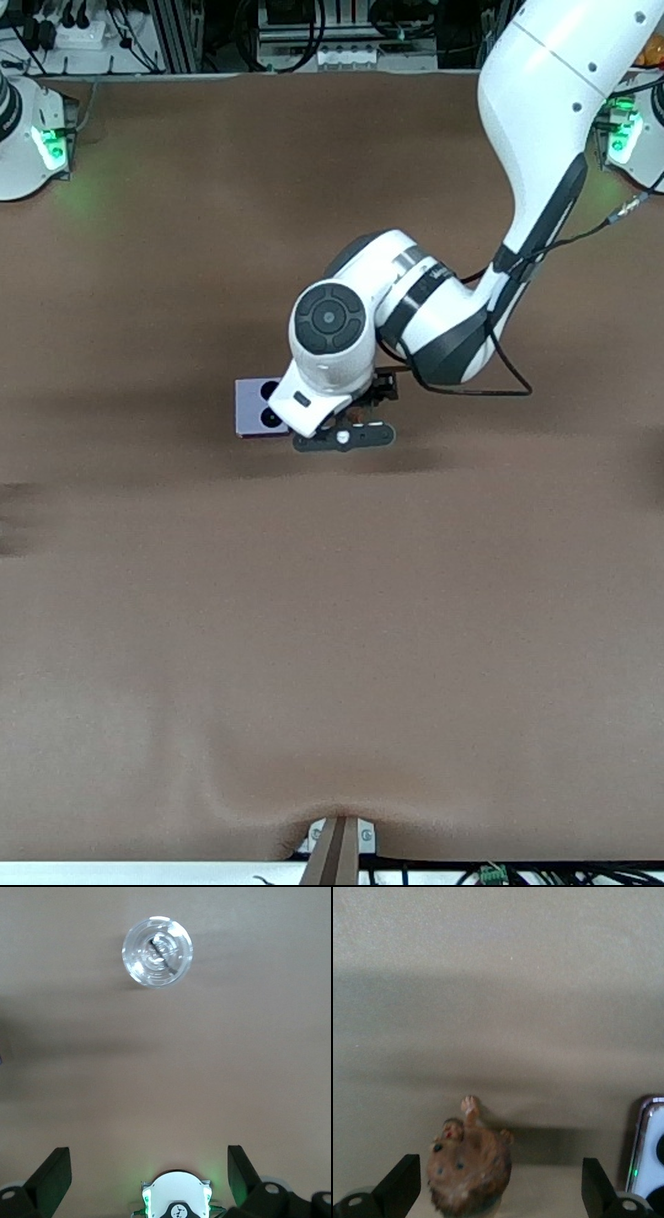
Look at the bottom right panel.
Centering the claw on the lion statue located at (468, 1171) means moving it 11 millimetres to the left and 22 millimetres up.
